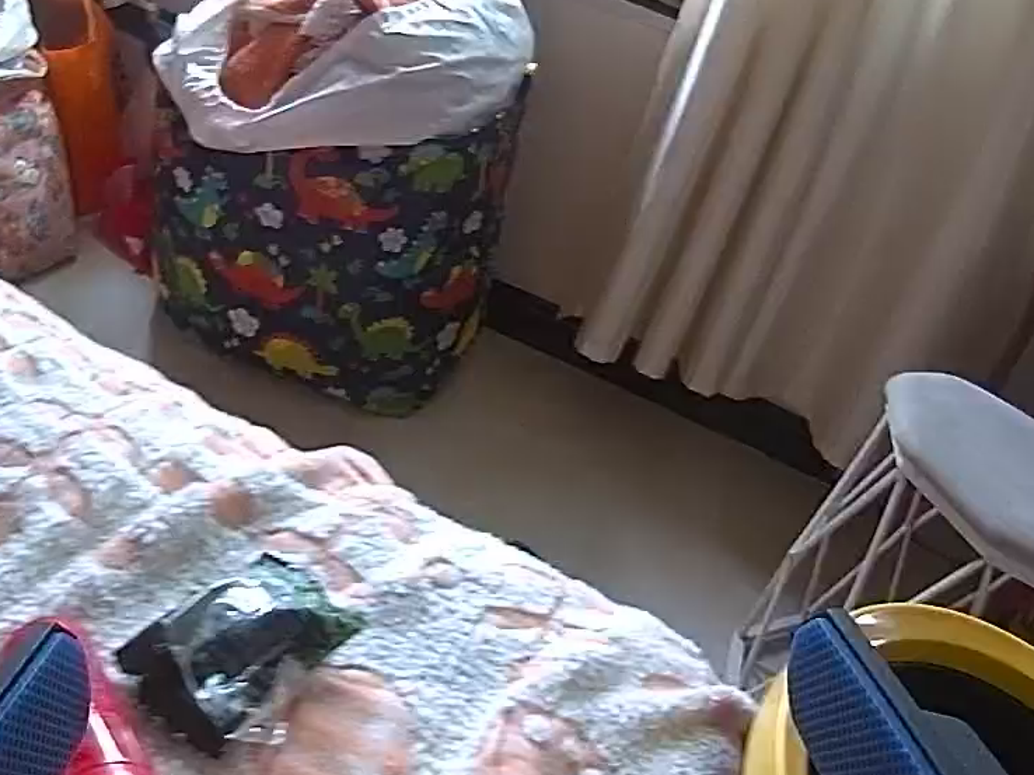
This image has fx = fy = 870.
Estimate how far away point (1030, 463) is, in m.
0.751
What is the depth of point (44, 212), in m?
1.311
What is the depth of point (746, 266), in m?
1.233
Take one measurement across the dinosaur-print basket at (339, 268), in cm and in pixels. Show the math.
Real size ≈ 50.7 cm
Edge pixels: (154, 230), (494, 250)
Size in the image = √((494 - 154)² + (250 - 230)²) = 341 px
